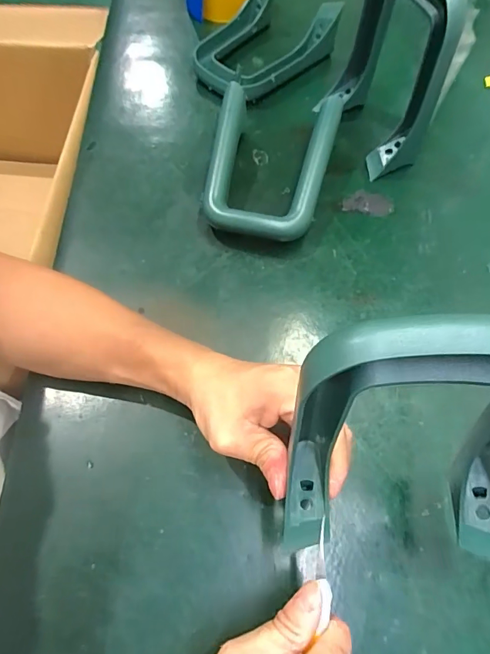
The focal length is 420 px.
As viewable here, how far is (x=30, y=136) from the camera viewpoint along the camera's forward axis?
67.4 centimetres

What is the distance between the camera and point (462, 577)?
0.972 ft

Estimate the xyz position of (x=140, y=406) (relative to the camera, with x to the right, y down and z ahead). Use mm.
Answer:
(-89, 66, 341)

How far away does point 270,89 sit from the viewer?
0.504 m

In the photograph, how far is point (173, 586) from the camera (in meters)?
0.288

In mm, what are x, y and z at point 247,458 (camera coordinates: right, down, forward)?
(0, 84, 266)

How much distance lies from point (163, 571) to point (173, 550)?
0.015 m

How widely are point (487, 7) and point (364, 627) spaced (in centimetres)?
77.3

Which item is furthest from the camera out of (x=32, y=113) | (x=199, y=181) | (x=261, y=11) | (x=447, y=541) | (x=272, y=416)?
(x=32, y=113)

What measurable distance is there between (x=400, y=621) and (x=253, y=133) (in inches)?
18.93

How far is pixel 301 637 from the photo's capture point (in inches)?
8.84

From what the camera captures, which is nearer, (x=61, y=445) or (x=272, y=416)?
(x=272, y=416)

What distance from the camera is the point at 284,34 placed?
0.583m

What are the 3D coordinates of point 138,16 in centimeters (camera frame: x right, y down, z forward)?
(-15.1, -43.2, 58.0)

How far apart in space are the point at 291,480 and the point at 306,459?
16 mm

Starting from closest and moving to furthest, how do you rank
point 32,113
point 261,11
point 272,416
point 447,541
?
1. point 272,416
2. point 447,541
3. point 261,11
4. point 32,113

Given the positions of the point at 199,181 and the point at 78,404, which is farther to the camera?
the point at 199,181

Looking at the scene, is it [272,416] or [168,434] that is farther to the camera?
[168,434]

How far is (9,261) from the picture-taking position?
0.318m

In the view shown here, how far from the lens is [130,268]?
410 millimetres

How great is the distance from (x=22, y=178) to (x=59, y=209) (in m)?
0.315

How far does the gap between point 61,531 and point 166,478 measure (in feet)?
0.272

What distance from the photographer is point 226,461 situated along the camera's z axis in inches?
12.81
